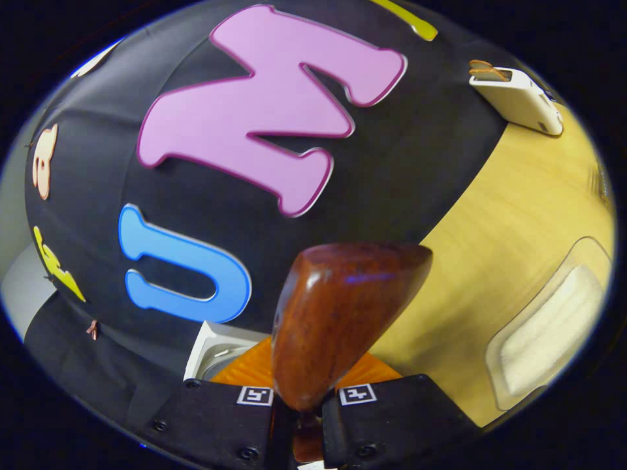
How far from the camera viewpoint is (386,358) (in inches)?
16.78

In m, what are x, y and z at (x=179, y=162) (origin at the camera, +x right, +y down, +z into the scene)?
(-0.196, -0.125, 0.249)

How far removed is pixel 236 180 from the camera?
0.289 metres

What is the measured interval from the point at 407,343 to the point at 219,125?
0.609 metres

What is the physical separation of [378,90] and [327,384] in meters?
0.384

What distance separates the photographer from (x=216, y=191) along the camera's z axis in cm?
29.1

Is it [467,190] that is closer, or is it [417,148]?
[417,148]

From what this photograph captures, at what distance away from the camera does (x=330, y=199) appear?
0.347m

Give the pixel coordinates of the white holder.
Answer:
(521, 99)

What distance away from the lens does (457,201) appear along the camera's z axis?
445mm

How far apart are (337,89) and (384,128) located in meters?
0.107

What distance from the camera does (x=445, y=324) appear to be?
339mm

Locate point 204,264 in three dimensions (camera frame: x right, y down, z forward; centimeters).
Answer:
(-19.0, 5.9, 32.9)

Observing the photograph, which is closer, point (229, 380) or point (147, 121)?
point (229, 380)

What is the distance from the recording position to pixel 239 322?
39.3 cm

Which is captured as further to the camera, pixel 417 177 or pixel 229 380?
pixel 417 177

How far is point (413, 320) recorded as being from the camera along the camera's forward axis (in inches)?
16.70

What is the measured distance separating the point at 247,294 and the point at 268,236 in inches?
5.49
